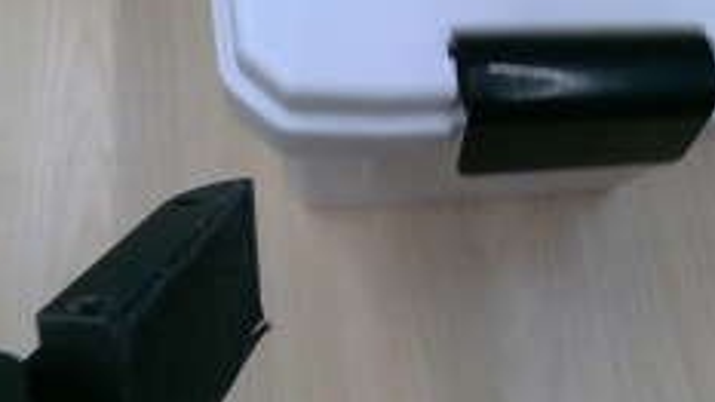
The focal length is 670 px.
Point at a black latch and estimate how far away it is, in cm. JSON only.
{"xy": [584, 99], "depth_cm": 16.5}
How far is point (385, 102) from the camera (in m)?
0.16
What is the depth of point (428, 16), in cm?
16.2
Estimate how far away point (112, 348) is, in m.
0.06
